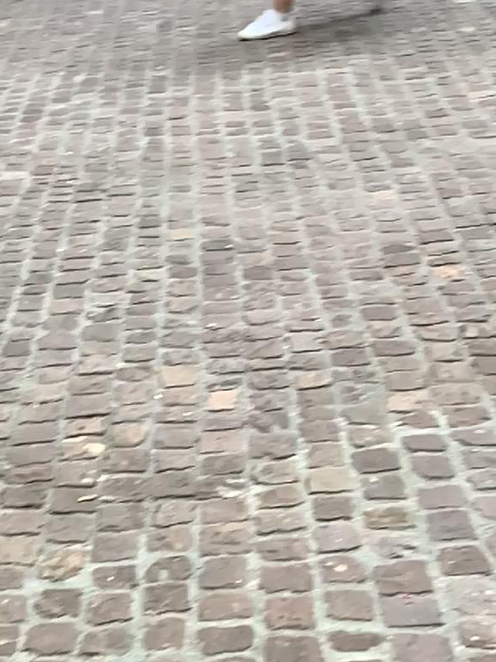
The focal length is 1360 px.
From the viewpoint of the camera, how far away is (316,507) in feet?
8.93

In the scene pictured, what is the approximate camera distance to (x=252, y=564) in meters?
2.55

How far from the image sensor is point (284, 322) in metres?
3.59

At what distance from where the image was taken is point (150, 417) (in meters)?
3.13

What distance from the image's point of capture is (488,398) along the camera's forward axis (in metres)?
3.12

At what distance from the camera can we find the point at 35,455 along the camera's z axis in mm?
2985

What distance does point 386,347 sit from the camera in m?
3.41

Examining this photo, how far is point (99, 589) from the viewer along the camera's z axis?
2500 mm
